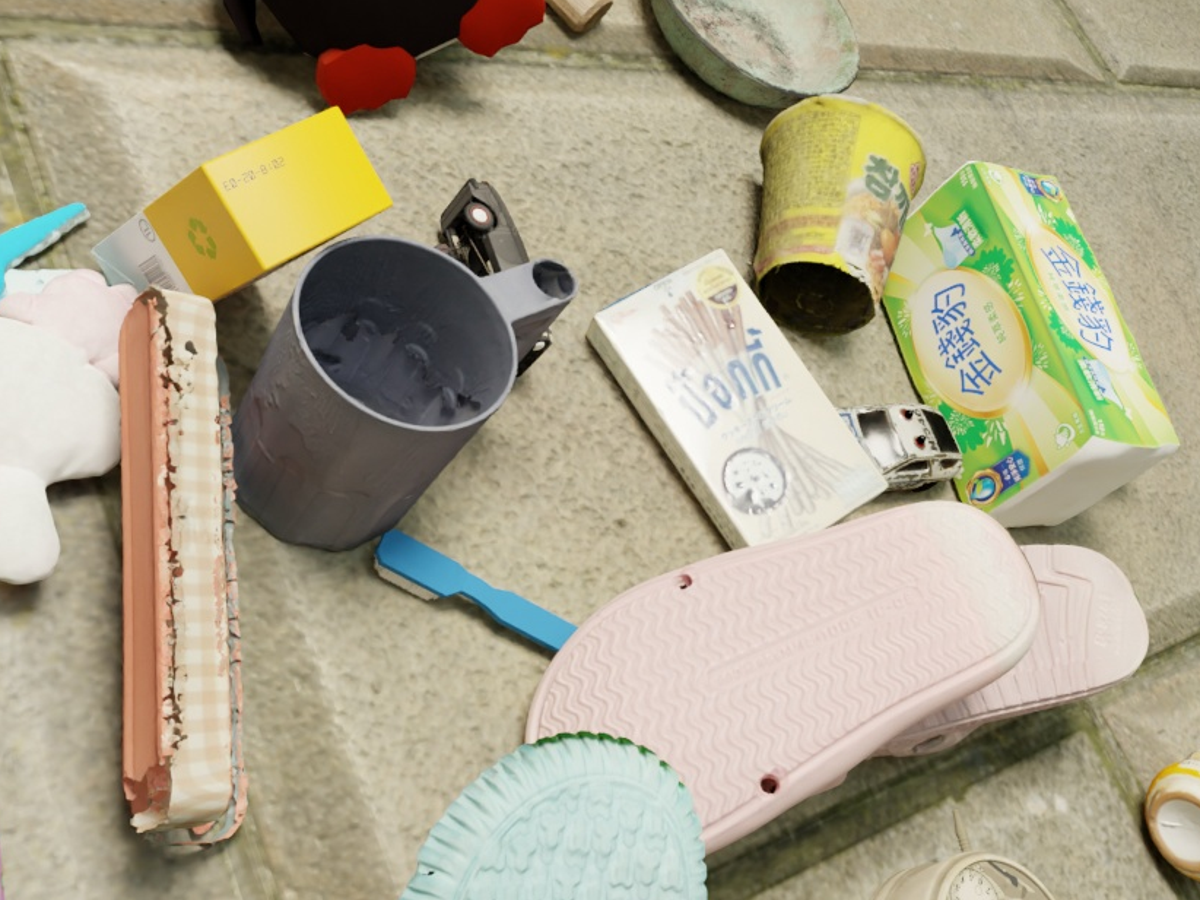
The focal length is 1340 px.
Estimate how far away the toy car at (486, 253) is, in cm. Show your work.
Opposite edges: (453, 196), (549, 349)
Actual size ~ 8.4 cm
Size in pixels = sqrt((549 - 453)**2 + (349 - 196)**2) = 181 px
Distance = focal length * actual size / size in pixels = 1340 * 8.4 / 181 = 62.2 cm
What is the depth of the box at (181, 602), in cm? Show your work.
Opposite edges: (177, 293), (184, 848)
Actual size ~ 18.9 cm
Size in pixels = sqrt((184 - 177)**2 + (848 - 293)**2) = 555 px
Distance = focal length * actual size / size in pixels = 1340 * 18.9 / 555 = 45.6 cm
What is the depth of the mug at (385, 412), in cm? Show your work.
Opposite edges: (456, 259), (270, 534)
Actual size ~ 13.1 cm
Size in pixels = sqrt((456 - 270)**2 + (534 - 259)**2) = 332 px
Distance = focal length * actual size / size in pixels = 1340 * 13.1 / 332 = 52.9 cm
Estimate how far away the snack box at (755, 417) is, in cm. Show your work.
Opposite edges: (651, 284), (818, 531)
Actual size ~ 14.8 cm
Size in pixels = sqrt((818 - 651)**2 + (531 - 284)**2) = 298 px
Distance = focal length * actual size / size in pixels = 1340 * 14.8 / 298 = 66.6 cm
